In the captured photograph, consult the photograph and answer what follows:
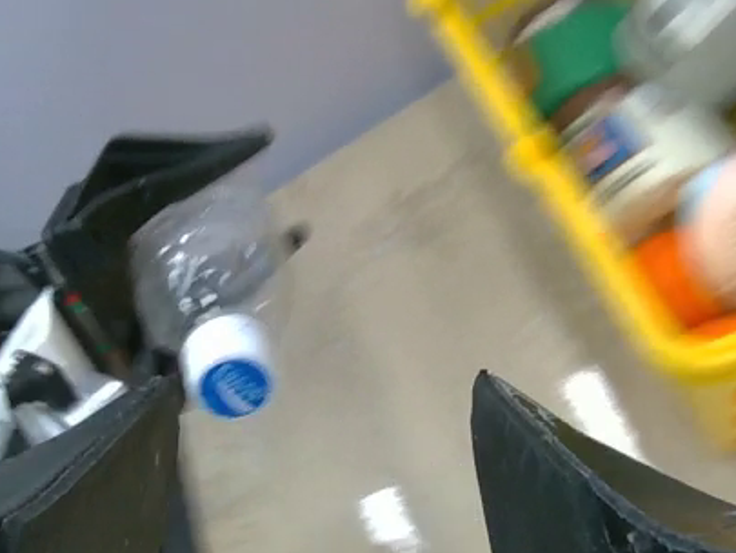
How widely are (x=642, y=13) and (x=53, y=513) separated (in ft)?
1.776

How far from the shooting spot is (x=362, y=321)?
66.0cm

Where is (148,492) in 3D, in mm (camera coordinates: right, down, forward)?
(-38, 38, 121)

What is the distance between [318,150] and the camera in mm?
832

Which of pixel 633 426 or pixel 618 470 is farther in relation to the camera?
pixel 633 426

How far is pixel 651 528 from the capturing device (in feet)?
0.233

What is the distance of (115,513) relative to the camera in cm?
10.3

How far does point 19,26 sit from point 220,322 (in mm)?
512

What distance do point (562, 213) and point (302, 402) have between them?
36.2cm

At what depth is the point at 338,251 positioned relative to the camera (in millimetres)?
715

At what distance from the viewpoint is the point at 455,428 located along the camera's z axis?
22.40 inches

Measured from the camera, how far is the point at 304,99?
2.546ft

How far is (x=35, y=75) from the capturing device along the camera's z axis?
2.162 feet

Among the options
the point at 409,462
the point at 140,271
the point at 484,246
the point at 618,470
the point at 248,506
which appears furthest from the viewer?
the point at 484,246

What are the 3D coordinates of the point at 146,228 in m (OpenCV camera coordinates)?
(-0.098, -0.021, 0.311)

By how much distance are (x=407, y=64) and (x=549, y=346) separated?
37.2 centimetres

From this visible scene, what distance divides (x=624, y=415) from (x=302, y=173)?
17.09 inches

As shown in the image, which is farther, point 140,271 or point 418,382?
point 418,382

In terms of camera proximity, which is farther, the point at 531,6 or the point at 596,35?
the point at 531,6

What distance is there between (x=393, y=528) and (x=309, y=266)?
279mm

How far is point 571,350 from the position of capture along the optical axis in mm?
564

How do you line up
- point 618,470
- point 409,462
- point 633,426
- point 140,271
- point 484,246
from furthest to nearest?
point 484,246, point 409,462, point 633,426, point 140,271, point 618,470

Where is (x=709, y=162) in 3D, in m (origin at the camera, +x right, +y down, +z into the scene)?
(0.221, -0.073, 0.477)
